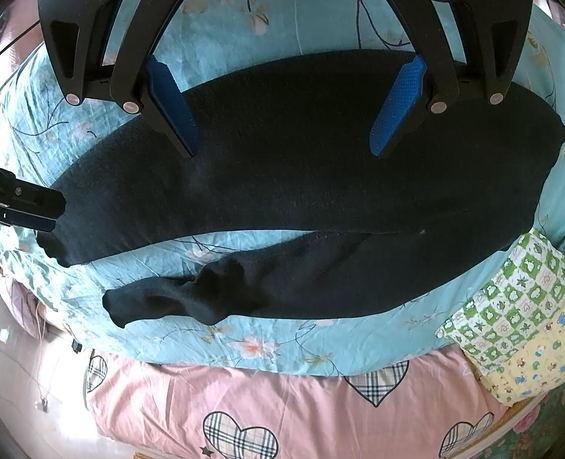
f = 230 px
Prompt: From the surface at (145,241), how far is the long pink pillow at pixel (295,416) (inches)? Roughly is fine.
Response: Approx. 20 inches

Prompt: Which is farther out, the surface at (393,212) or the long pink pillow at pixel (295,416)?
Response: The long pink pillow at pixel (295,416)

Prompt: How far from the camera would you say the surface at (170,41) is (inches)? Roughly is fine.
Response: Approx. 4 inches

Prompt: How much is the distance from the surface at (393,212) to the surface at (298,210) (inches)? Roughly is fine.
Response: Approx. 3 inches

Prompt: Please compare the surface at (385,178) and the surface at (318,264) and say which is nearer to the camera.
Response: The surface at (385,178)

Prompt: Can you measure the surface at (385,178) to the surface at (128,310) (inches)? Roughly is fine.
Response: Approx. 15 inches

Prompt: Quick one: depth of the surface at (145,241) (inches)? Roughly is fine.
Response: Approx. 8 inches

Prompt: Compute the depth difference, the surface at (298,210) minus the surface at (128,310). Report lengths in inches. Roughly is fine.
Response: Approx. -3 inches

